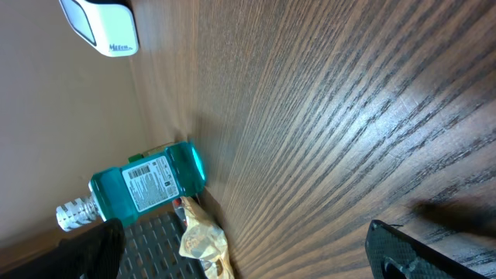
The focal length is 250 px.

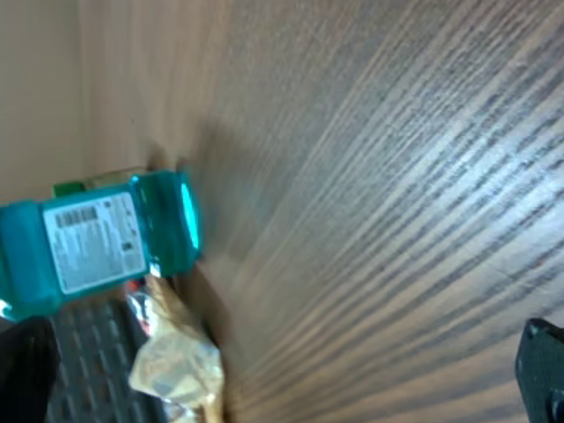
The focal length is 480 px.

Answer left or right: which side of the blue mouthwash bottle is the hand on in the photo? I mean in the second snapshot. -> right
